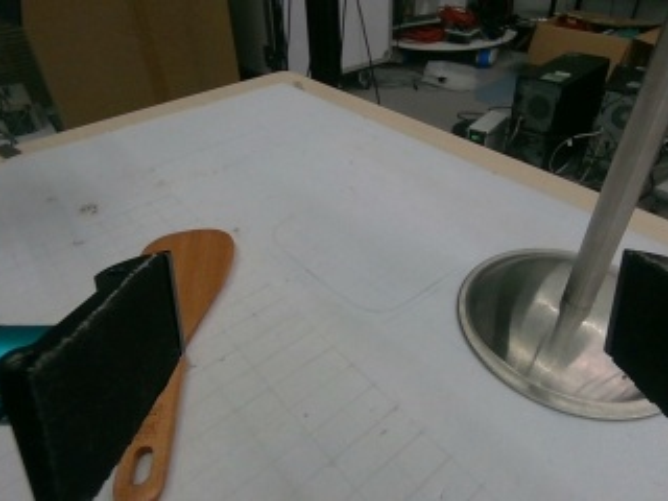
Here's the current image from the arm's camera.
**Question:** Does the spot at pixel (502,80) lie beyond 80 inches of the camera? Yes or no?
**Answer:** yes

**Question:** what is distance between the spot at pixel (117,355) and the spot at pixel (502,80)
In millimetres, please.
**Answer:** About 2798 millimetres apart.

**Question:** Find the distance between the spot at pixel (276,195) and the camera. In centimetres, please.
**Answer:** I'd estimate 44.4 centimetres.

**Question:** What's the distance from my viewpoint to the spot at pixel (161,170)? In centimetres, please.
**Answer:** 49.7 centimetres or so.

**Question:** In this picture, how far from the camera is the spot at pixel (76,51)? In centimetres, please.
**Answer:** 161.5 centimetres.

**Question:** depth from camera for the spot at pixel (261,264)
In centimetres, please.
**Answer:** Looks like 36.2 centimetres.

